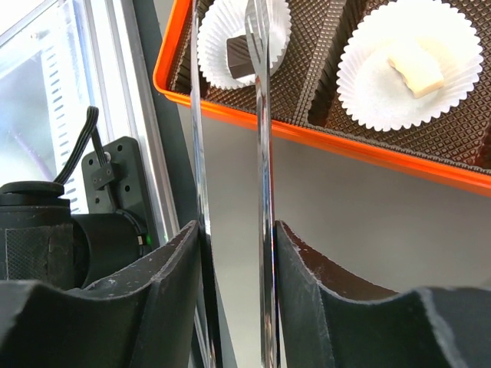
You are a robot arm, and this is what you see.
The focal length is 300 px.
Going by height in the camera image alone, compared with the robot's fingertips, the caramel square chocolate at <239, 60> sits higher.
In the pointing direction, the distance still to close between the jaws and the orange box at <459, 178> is 1 cm.
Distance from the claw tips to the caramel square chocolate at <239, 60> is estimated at 12 cm.
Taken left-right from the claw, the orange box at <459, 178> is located 10 cm right.
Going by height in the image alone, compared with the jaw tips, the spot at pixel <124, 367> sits lower.
